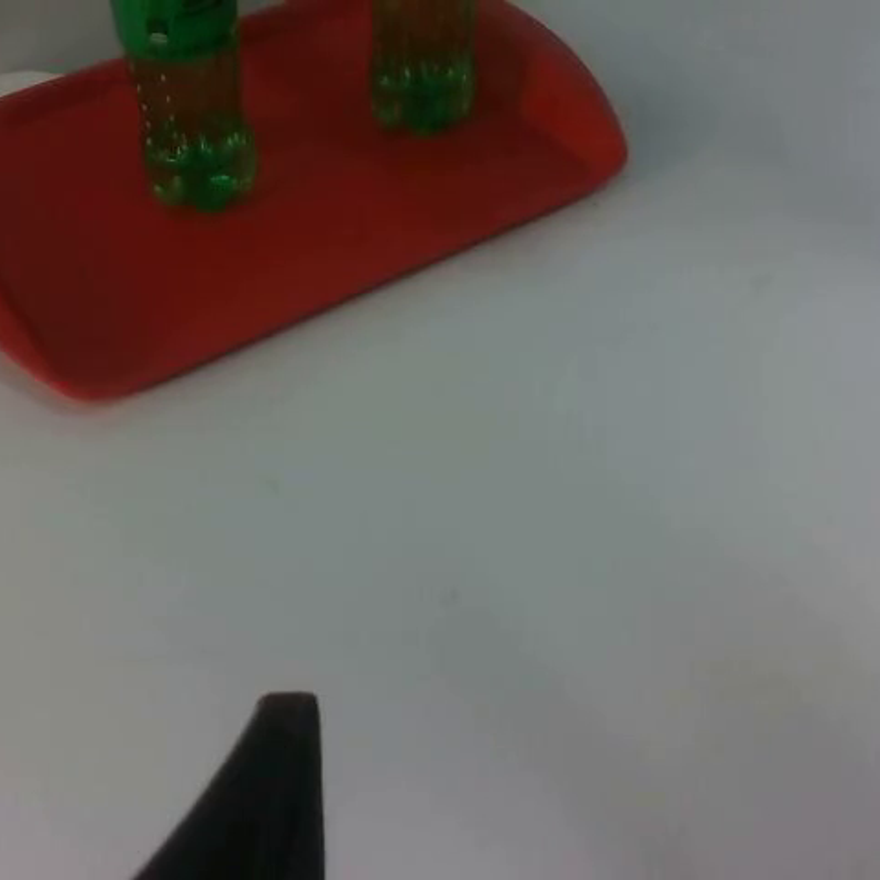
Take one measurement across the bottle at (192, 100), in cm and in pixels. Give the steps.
True size ≈ 5.0 cm
Edge pixels: (140, 107), (238, 95)
Size in the image = √((238 − 140)² + (107 − 95)²) = 99 px
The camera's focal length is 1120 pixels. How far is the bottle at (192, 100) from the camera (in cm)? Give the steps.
Distance = focal length × true size ÷ size in the image = 1120 × 5.0 ÷ 99 = 56.6 cm
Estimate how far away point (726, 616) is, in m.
0.450
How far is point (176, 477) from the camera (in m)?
0.499
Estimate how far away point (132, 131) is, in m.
0.663
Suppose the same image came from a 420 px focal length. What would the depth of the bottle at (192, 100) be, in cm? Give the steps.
Distance = focal length × true size ÷ size in the image = 420 × 5.0 ÷ 99 = 21.2 cm
